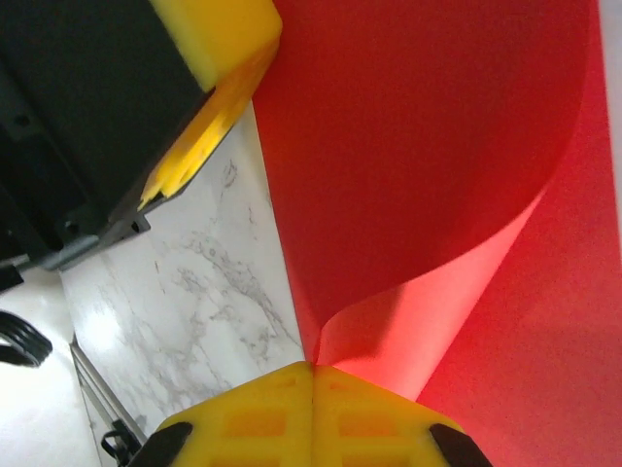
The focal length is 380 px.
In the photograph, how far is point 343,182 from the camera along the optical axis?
111 mm

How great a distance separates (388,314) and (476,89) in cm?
5.9

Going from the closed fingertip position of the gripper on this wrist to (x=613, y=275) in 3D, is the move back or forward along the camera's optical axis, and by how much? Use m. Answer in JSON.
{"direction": "back", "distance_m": 0.019}

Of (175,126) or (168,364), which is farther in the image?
(168,364)

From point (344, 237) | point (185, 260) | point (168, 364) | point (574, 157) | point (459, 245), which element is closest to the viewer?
point (574, 157)

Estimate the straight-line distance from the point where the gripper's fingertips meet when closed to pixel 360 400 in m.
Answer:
0.024

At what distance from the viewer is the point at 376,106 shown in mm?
97

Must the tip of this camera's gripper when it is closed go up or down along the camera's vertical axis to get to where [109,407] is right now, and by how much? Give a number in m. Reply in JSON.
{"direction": "down", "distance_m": 0.189}

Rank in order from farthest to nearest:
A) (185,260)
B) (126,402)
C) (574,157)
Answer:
(126,402) → (185,260) → (574,157)

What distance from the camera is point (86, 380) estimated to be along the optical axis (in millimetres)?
590

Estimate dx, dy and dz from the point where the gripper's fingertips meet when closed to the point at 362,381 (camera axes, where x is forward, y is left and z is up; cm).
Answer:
(-1.4, -1.0, 0.6)

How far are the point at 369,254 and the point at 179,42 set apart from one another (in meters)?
0.072

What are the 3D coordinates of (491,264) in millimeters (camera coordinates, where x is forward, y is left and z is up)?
(89, -42, -6)

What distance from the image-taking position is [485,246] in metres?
0.088

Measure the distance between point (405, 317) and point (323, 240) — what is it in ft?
0.120

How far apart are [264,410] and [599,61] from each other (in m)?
0.085

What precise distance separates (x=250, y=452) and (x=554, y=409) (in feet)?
0.238

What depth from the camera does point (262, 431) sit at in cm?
6.3

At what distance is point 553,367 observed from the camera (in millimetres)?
86

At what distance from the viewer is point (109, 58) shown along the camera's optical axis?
0.080 metres

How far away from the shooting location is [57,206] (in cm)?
8.6

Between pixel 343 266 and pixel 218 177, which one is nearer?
pixel 343 266

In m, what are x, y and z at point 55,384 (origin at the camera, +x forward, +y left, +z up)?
(0.608, 0.409, -0.237)

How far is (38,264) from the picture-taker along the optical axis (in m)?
0.088

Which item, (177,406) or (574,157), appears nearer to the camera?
(574,157)

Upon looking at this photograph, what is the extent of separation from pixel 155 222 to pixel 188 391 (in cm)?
11.8

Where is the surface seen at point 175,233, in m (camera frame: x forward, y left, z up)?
(0.208, 0.074, 0.002)
